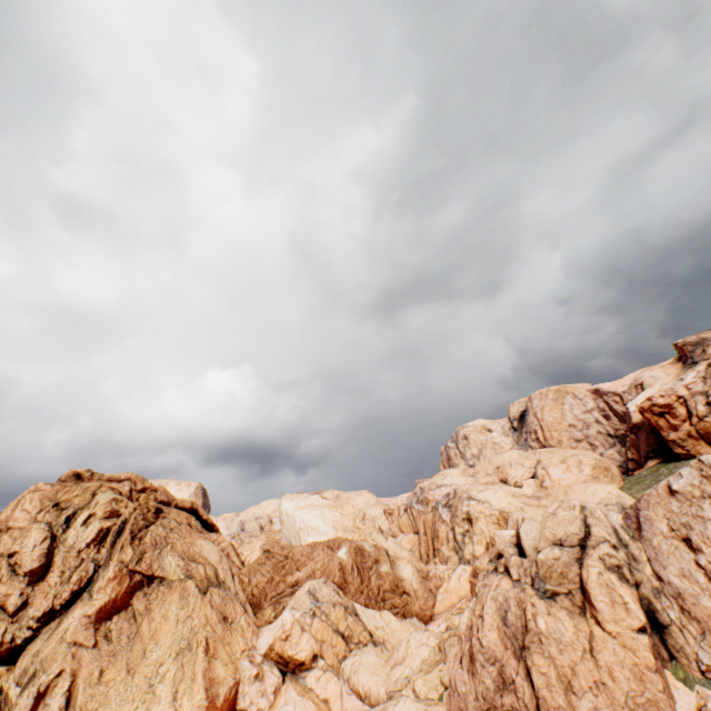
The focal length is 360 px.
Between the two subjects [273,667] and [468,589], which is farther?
[468,589]

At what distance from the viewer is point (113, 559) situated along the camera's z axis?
3144 cm

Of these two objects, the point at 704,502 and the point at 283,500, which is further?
the point at 283,500

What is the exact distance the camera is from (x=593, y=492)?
57844mm

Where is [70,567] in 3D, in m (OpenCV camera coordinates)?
(-24.03, 17.85, 29.98)

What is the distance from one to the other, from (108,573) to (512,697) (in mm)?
31585

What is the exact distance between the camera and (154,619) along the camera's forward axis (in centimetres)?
3112

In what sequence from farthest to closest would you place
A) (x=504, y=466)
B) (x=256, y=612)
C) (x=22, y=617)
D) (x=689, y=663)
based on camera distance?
(x=504, y=466) > (x=256, y=612) > (x=22, y=617) > (x=689, y=663)

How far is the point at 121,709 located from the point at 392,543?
38.9 meters

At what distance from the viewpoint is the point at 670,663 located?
15047 millimetres

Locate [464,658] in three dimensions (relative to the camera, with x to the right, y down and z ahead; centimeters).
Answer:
(630, 1743, 2047)

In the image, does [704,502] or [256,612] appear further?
[256,612]

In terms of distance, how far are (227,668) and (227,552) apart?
15.4 meters

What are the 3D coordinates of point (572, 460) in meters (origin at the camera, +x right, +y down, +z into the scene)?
(42.80, 20.69, 70.06)

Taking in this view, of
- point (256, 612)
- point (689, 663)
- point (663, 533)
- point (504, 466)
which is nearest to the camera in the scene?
point (689, 663)

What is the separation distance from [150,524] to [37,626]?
11.5m

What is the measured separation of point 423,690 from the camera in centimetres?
2423

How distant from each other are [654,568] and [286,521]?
175 ft

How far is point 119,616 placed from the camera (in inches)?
1186

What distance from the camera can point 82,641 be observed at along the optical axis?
2714 cm

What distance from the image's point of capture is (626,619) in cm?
1536

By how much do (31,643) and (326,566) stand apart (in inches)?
1034

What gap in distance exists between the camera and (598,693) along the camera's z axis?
15.0 meters
